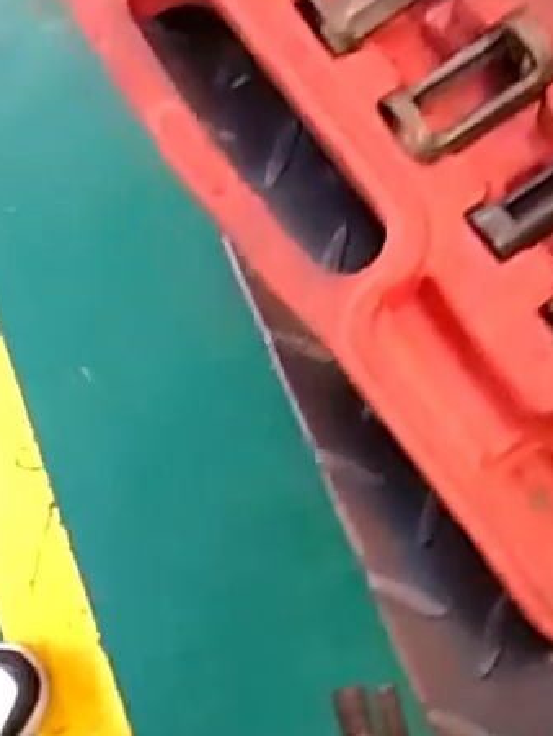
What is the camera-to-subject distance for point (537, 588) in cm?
26.4

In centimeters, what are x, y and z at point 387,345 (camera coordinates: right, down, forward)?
(3.0, -0.6, 29.1)

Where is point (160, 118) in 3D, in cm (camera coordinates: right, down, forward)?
(-3.1, -6.9, 30.9)

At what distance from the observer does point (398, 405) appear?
284mm

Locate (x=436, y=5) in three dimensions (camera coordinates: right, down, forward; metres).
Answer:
(0.049, -0.110, 0.331)

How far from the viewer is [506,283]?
291 mm

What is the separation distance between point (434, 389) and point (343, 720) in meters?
0.101

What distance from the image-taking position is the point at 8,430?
1.086m

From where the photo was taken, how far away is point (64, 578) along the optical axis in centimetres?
106.1

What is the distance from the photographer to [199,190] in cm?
30.4

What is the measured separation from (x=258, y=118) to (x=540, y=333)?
125 millimetres

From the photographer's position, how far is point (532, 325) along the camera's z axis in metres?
0.288

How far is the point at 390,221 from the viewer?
299 millimetres

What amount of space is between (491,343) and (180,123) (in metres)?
0.106

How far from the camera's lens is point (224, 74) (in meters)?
0.357

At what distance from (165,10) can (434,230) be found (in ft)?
0.384
